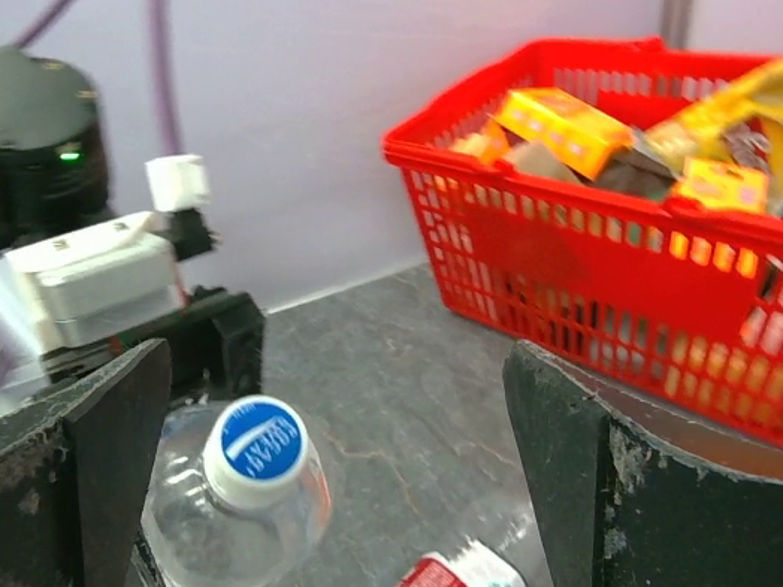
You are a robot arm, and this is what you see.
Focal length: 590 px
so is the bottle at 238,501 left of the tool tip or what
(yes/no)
yes
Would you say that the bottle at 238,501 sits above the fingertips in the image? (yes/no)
no
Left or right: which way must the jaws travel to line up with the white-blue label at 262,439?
left
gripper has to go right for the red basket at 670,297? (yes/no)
yes
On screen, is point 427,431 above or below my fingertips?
below
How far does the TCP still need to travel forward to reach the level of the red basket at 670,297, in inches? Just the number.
8.2
